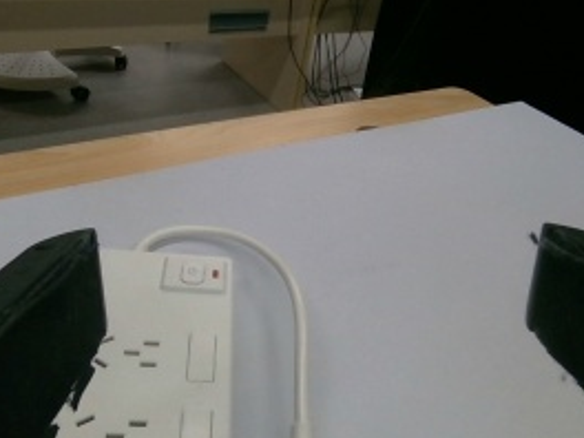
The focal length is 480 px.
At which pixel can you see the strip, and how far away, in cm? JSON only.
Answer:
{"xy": [167, 394], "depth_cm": 22.7}

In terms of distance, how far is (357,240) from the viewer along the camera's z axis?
385 millimetres

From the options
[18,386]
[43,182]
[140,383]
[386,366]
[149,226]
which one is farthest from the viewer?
[43,182]

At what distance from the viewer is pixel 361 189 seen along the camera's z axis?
1.460ft

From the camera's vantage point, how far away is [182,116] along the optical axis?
175.0 centimetres

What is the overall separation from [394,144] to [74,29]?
112.9 centimetres

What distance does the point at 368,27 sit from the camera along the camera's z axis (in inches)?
71.83

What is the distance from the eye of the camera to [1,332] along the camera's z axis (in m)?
0.059

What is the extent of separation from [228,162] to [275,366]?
217 millimetres

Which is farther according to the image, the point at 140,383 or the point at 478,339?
the point at 478,339

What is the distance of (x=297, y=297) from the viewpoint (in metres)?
0.272

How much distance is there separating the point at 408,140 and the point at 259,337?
322mm

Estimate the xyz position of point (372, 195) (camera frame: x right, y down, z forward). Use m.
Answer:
(0.072, -0.021, 0.440)

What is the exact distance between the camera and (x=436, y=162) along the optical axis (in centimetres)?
50.6

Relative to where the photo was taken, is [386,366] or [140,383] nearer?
[140,383]

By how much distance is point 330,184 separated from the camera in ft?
1.446

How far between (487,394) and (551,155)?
0.369 m

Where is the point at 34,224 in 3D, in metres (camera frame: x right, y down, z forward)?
(-0.185, 0.004, 0.335)
